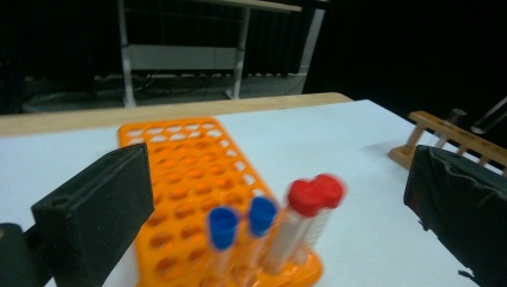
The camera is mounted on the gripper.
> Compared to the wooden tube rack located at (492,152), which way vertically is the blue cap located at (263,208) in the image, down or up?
Down
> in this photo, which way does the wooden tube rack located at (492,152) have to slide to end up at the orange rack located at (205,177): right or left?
Left
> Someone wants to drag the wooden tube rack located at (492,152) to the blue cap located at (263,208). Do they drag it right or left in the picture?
Left
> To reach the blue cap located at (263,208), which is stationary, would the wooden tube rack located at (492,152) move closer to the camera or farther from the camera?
Closer
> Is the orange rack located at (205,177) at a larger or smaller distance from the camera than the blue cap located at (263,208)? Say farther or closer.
Farther
